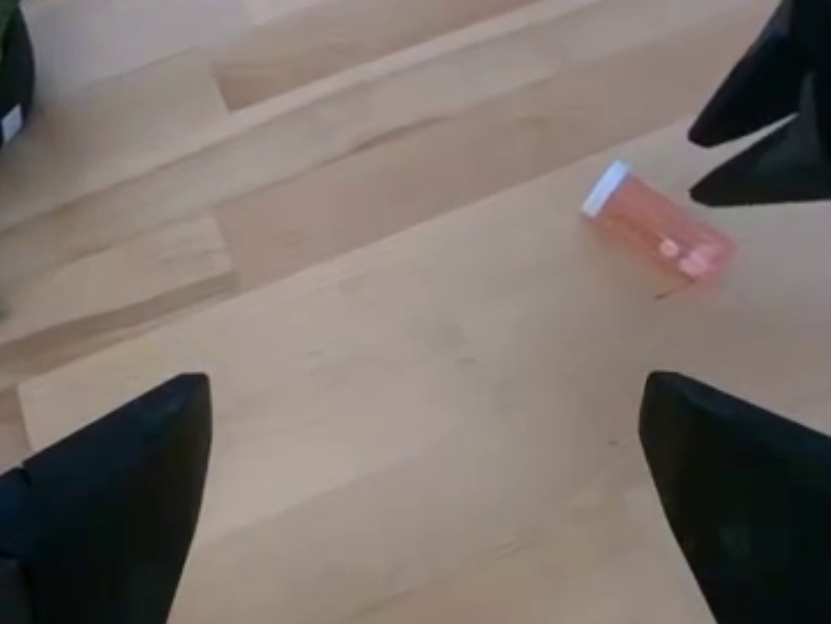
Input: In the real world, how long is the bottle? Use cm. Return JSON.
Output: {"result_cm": 6.6}
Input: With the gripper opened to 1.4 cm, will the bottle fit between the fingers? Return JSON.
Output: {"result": false}
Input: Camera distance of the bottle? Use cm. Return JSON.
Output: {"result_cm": 33.5}
